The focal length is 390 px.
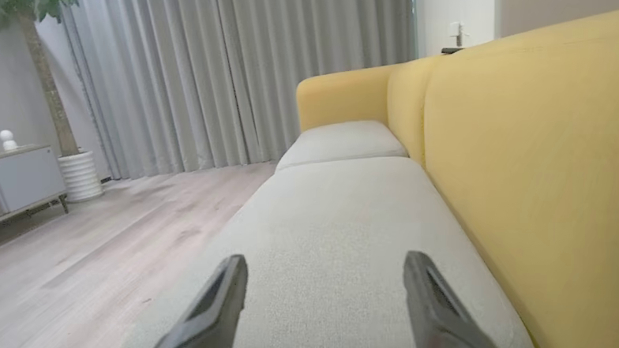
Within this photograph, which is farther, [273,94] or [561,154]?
[273,94]

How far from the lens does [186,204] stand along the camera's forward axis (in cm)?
254.5

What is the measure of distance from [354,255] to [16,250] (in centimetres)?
226.9

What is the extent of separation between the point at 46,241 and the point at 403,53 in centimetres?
289.0

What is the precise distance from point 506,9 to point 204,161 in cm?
286.9

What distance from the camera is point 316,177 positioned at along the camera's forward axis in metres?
1.197

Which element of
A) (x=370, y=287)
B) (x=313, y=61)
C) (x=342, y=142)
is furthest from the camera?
(x=313, y=61)

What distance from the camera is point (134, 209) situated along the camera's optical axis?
261.3cm

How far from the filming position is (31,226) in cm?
257.3

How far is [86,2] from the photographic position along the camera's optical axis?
3.526 m

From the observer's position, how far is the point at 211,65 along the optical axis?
3537mm

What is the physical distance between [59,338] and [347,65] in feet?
9.423

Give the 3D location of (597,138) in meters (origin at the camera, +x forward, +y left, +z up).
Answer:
(0.391, -0.292, 0.037)

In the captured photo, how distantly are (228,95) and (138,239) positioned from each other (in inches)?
73.86

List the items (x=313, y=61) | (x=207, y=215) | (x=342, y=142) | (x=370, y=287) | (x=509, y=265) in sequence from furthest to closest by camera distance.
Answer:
(x=313, y=61) → (x=207, y=215) → (x=342, y=142) → (x=509, y=265) → (x=370, y=287)

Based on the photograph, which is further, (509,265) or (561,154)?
(509,265)

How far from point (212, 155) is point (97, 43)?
4.414 ft

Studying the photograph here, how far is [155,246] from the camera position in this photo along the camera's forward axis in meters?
1.873

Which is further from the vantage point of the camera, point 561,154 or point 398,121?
point 398,121

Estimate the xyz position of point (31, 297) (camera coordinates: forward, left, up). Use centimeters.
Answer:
(149.9, 110.7, -48.8)

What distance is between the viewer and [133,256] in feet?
5.867

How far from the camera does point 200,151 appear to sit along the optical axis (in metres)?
3.710

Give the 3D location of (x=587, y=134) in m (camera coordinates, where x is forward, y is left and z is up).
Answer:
(0.409, -0.293, 0.042)
